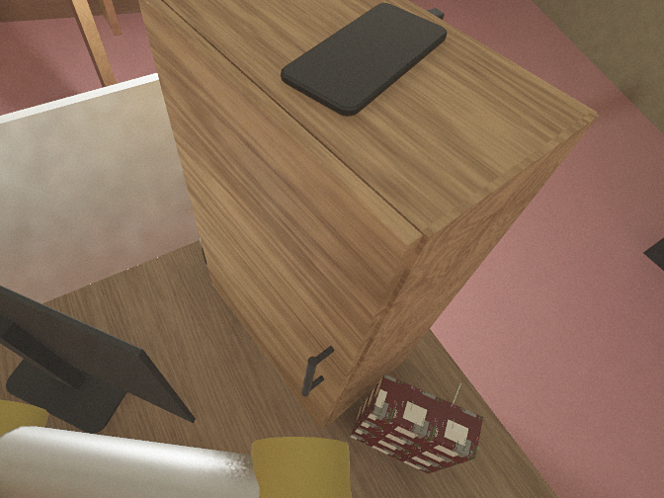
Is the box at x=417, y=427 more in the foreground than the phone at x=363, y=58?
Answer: No
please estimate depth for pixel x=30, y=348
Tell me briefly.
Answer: 0.591 m from the camera.
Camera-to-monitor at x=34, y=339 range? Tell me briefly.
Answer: Depth: 0.593 m.
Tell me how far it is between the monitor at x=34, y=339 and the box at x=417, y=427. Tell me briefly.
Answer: Just about 0.577 m.
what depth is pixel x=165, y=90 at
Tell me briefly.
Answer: About 0.487 m from the camera.
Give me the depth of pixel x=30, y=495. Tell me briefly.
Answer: Approximately 0.293 m.
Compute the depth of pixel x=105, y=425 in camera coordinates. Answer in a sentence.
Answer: That's 0.731 m.
